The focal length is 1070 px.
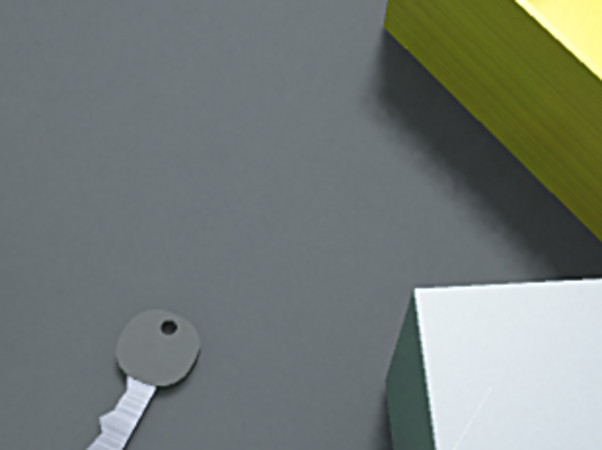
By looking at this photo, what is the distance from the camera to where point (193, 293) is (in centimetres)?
26.8

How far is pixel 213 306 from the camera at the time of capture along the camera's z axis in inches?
10.50

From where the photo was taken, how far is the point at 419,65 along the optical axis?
306 mm

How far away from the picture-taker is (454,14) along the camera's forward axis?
280 mm

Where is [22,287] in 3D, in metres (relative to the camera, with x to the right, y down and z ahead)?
(-0.070, 0.016, 0.267)

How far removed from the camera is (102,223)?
0.909ft

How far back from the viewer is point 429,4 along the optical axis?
0.29 m

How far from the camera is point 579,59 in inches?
9.76

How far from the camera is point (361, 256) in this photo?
0.28 metres

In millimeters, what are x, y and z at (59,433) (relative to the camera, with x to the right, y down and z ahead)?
(-57, 49, 249)

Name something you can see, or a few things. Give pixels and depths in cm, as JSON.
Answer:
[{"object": "key", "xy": [145, 375], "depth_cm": 25.4}, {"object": "block", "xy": [538, 404], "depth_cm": 20.2}]
